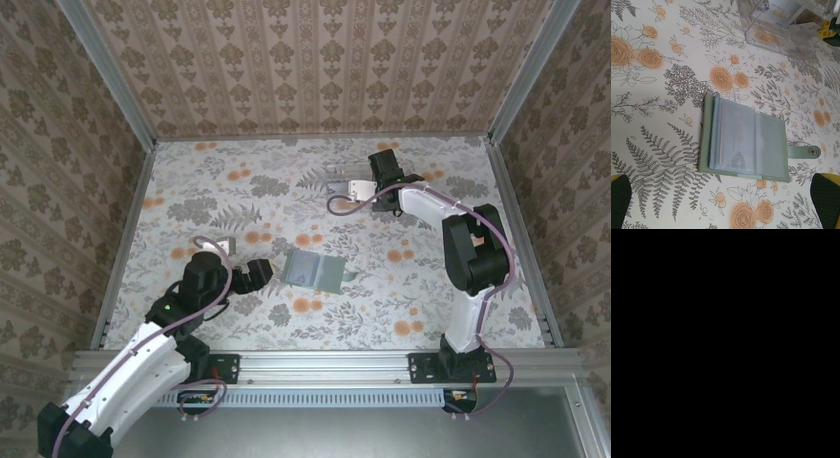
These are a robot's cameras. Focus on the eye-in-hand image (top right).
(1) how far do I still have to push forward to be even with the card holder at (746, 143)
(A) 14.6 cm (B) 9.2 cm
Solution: A
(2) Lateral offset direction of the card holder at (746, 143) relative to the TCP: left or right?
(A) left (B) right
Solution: B
